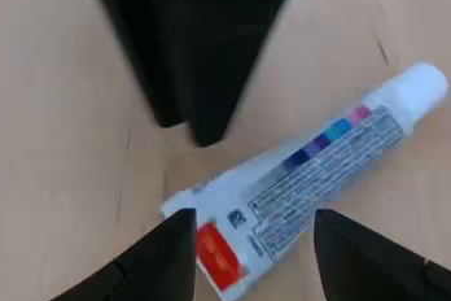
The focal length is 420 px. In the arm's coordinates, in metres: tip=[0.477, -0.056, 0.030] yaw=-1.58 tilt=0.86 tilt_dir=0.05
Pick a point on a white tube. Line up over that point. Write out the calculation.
White tube: pixel (302, 180)
Going straight down, the gripper lands at: (258, 253)
Offset right in the image ≈ 0.016 m
Offset up in the image ≈ 0.023 m
Image right, in the arm's axes = (cos(yaw), sin(yaw)) = (cos(-1.58), sin(-1.58)) = (-0.009, -1.000)
Image up, in the arm's axes = (-sin(yaw), cos(yaw)) = (1.000, -0.009)
Move = offset right × image right + offset up × image up = 0.016 × (-0.009, -1.000) + 0.023 × (1.000, -0.009) = (0.023, -0.016) m
New position = tip + move = (0.477, -0.056) + (0.023, -0.016) = (0.500, -0.072) m
Length of the move = √(0.023² + (-0.016)²) = 0.028 m
Lined up already (within 0.02 m)? 0.028 ≥ 0.02, so no
